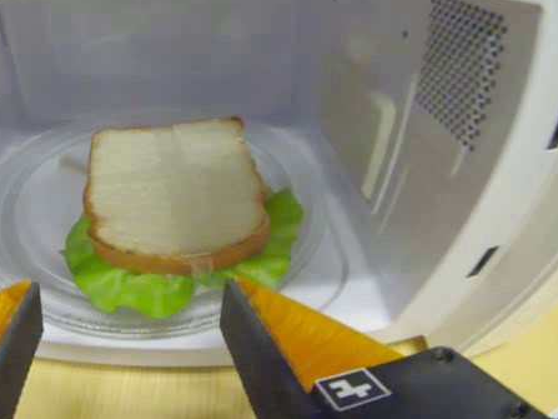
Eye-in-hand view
In terms of distance to the camera, which is greater: the sandwich at (175,194) or the point at (71,328)?
The sandwich at (175,194)
how far away is the point at (390,355) from the camera in this shot
Report lengths in cm.
10.8 cm
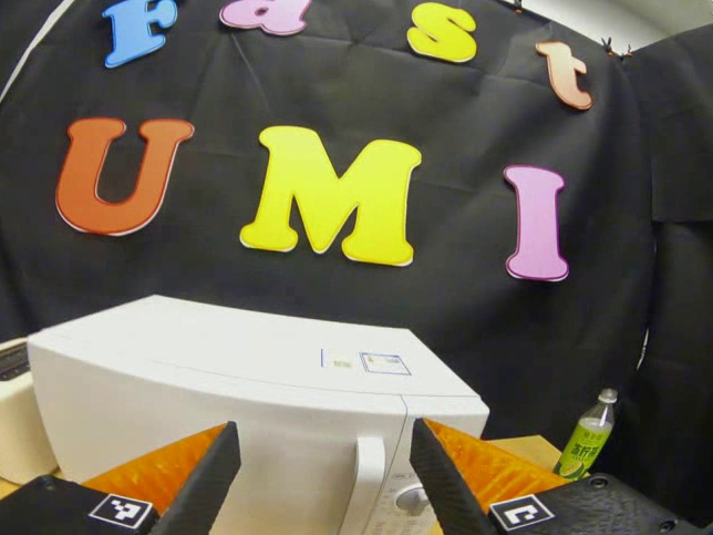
In terms of distance to the camera, which is greater: the white microwave at (250,402) or the green bottle at (588,435)?
The green bottle
how far away is the point at (569,311) from the camera in this shot
Report lengths in cm.
69.5 cm
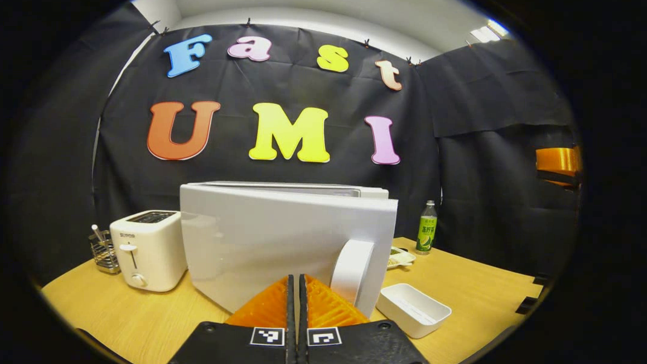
In terms of distance to the camera, which is greater: the microwave door at (285,245) or the point at (409,240)?
The point at (409,240)
how far away is the point at (444,164) from the camera in this shot
Report lengths in cm.
96.5 cm
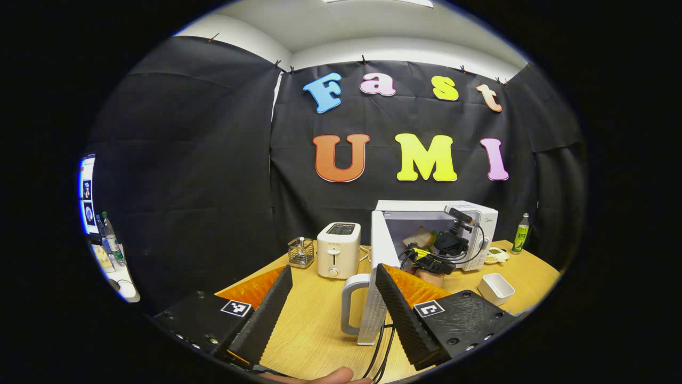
In terms of distance to the camera, which is greater: the open microwave door at (382,245) or the point at (317,131)?
The point at (317,131)
how far away is the point at (341,237) from the camera in this shot
Report lengths in cm.
46.7 cm
